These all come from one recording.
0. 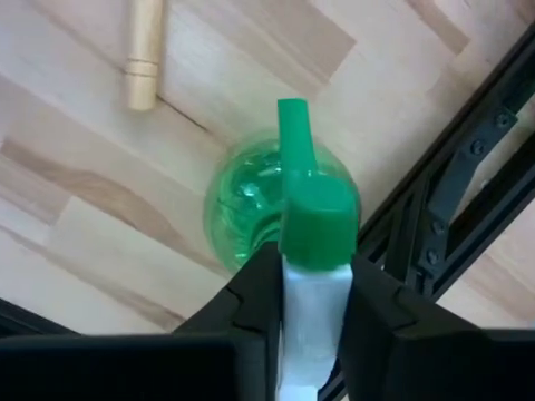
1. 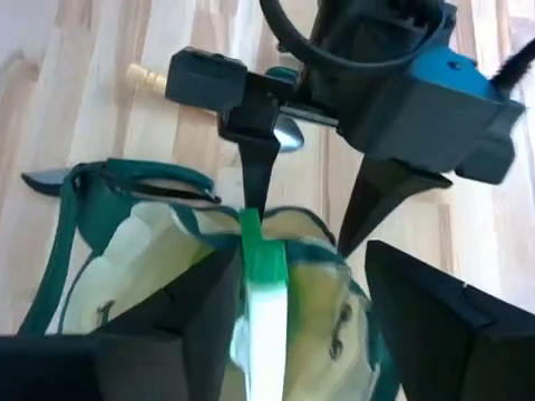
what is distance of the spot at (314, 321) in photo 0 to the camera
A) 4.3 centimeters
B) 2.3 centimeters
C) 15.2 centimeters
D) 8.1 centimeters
D
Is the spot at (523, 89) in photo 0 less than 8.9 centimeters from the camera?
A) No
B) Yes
A
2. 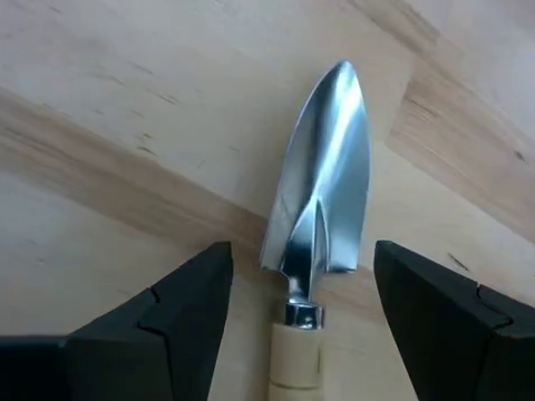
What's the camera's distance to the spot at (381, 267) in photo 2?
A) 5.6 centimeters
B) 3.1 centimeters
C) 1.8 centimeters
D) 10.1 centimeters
D
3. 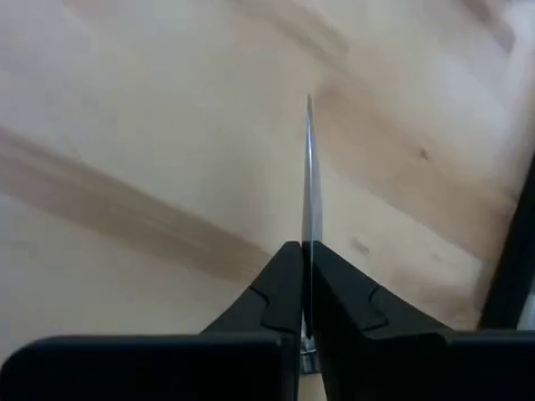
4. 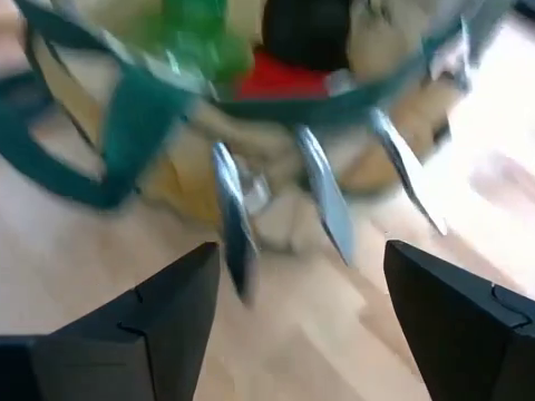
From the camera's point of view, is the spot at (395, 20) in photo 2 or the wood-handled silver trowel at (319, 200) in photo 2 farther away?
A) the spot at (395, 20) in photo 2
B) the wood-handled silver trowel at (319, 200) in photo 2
A
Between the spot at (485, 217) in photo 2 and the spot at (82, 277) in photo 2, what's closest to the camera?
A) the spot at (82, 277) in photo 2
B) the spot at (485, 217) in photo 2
A
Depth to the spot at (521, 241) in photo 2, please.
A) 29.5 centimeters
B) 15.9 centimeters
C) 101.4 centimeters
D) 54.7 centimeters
B
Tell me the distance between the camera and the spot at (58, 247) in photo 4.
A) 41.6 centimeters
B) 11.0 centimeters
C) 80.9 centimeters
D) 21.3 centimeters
D
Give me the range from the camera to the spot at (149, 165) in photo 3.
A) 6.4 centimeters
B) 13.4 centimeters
B
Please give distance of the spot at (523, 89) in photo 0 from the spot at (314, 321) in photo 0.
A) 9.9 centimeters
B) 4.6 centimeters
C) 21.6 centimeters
C
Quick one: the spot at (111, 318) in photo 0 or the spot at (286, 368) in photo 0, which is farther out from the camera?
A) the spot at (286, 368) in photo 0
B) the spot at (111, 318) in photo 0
B
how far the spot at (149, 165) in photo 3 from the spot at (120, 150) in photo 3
1.1 centimeters
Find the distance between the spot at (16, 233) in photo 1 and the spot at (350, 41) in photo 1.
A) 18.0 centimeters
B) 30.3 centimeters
B
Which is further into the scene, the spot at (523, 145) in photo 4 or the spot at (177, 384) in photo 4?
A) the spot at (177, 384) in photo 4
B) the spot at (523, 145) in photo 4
B
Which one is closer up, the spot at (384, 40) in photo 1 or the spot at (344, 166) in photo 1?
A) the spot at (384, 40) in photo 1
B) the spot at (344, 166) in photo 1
A
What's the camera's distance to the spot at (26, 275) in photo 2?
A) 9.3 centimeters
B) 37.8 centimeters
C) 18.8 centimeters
A
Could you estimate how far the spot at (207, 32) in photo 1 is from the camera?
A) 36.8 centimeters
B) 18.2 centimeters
A
